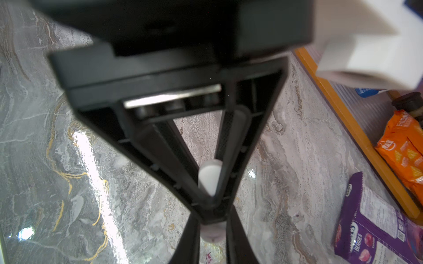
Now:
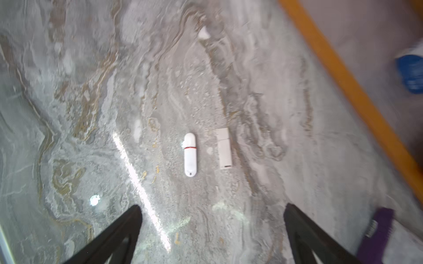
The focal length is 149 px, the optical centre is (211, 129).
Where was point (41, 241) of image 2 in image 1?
[43, 195]
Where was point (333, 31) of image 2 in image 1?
[310, 52]
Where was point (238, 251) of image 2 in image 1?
[252, 209]
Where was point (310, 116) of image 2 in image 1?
[301, 105]
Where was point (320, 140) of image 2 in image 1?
[308, 123]
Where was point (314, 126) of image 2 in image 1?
[303, 112]
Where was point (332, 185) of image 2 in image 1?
[319, 157]
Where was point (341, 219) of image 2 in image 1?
[328, 183]
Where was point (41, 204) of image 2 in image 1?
[49, 155]
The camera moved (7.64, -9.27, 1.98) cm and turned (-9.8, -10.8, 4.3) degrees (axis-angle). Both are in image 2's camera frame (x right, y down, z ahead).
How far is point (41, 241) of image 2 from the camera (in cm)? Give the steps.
Same point in image 1: (43, 195)
Lens distortion: small, but non-square pixels can throw off triangulation
Estimated depth ≈ 21.1 cm
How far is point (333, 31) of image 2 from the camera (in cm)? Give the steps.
Same point in image 1: (310, 52)
Lens distortion: small, but non-square pixels can throw off triangulation
Estimated depth ≈ 25.7 cm
